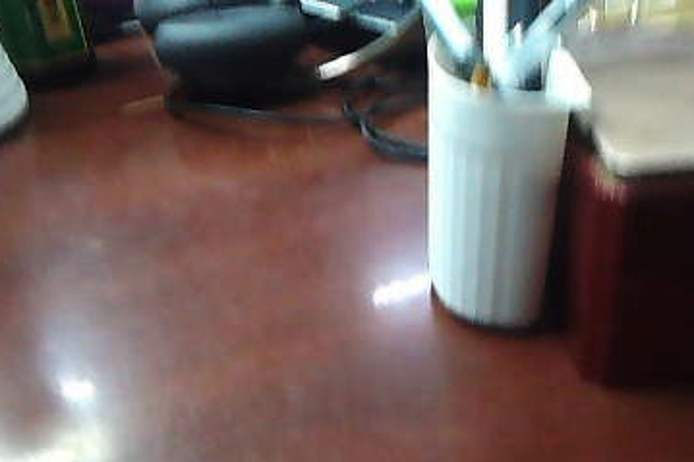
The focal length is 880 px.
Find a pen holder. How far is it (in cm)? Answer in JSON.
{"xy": [495, 140], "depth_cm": 30.5}
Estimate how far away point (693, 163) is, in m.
0.274
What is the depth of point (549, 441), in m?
0.301
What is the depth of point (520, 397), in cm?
32.1
